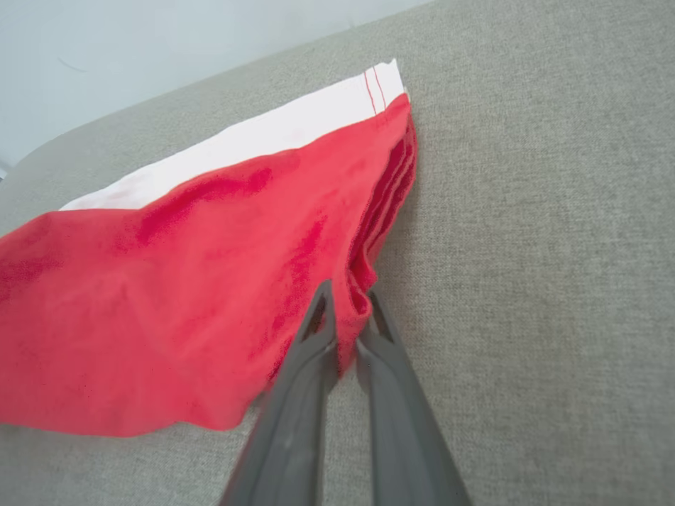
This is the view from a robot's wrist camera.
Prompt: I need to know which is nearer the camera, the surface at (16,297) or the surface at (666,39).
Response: surface at (666,39)

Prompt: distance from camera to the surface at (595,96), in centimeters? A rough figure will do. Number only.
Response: 13

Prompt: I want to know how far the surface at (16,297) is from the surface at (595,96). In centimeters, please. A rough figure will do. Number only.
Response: 30

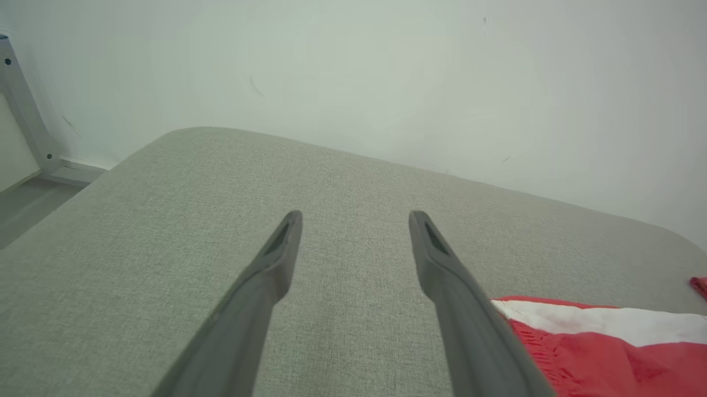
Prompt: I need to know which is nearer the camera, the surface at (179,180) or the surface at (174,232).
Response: surface at (174,232)

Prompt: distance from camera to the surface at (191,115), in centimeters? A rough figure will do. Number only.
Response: 59

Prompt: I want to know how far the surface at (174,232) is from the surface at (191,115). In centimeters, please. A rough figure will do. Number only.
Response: 44

